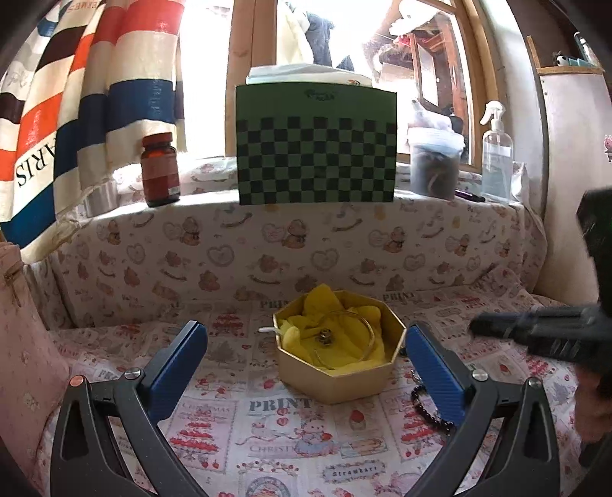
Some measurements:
> I'd like to know which is nearer the camera: the spot at pixel 289,431 or the spot at pixel 388,203.
spot at pixel 289,431
> Camera distance of the spot at pixel 412,199, in meters? Digits only.
0.283
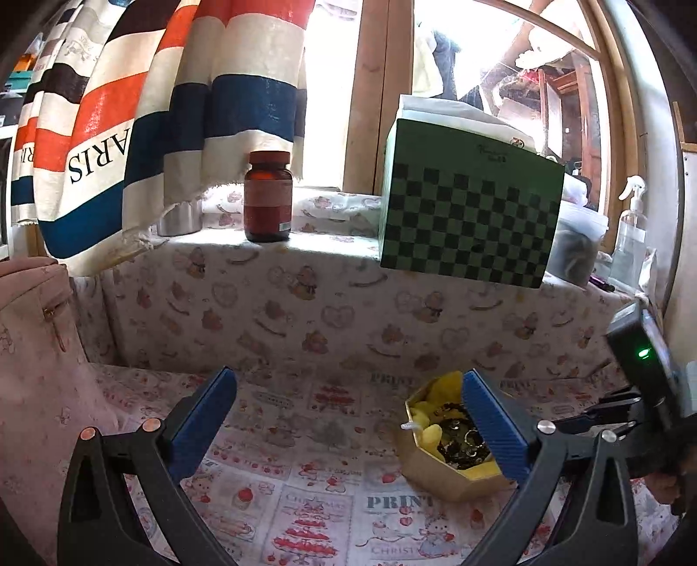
> I'd like to know which is nearer the camera: the spot at pixel 247,264 or the spot at pixel 256,360.
spot at pixel 247,264
> Camera distance of the spot at pixel 203,103, in meters? Digits only.
0.174
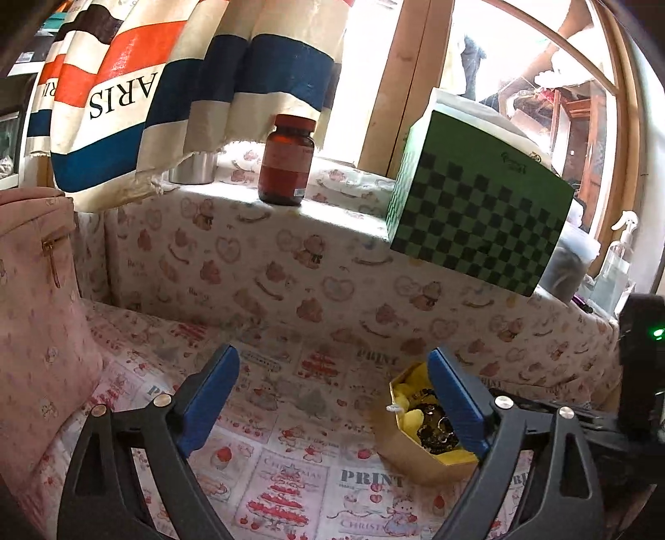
> I'd like to know which is nearer the camera: the spot at pixel 358,266 or the spot at pixel 151,157.
spot at pixel 151,157
> Camera distance of the spot at pixel 418,269, in meters? Digits only.
0.252
